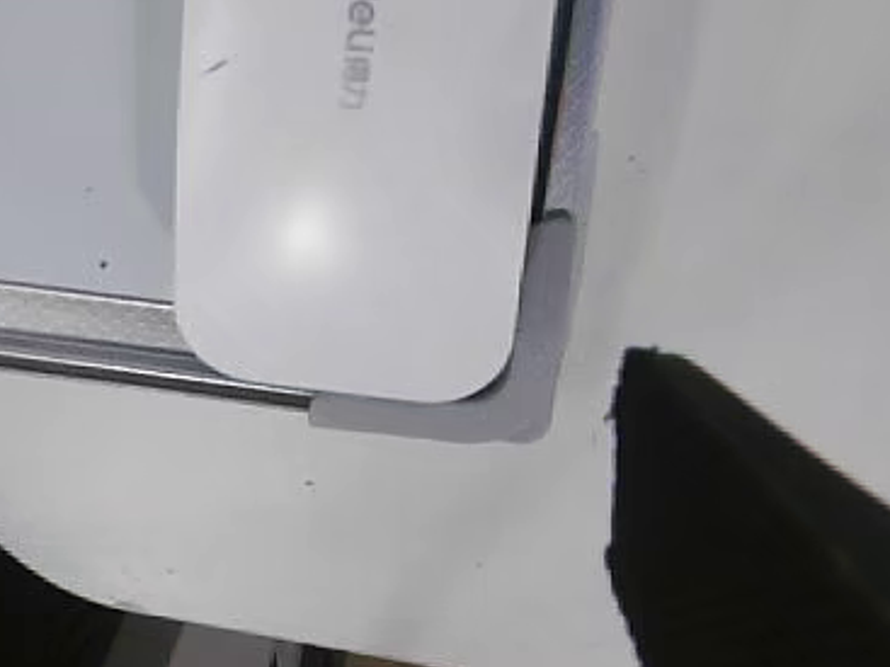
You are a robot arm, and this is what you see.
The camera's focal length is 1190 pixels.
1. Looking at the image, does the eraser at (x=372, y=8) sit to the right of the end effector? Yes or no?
yes
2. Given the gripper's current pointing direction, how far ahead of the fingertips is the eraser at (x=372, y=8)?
Close to 8.7 cm.
